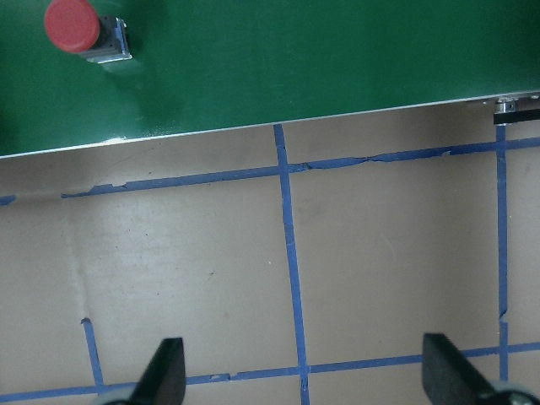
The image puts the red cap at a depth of 28.4 cm.
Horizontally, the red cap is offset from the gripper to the left.
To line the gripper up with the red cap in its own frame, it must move 17.7 cm up.
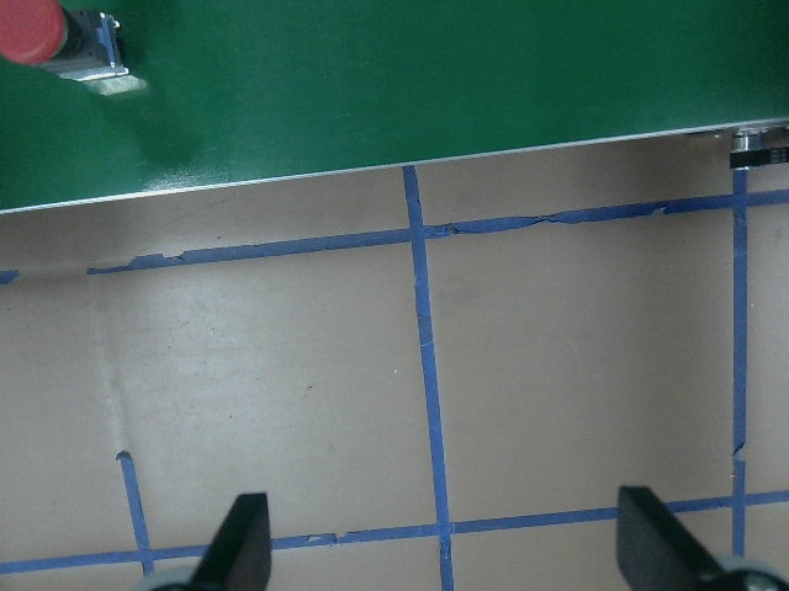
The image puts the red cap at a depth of 26.9 cm.
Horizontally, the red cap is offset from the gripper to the left.
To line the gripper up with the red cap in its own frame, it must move 17.5 cm up.
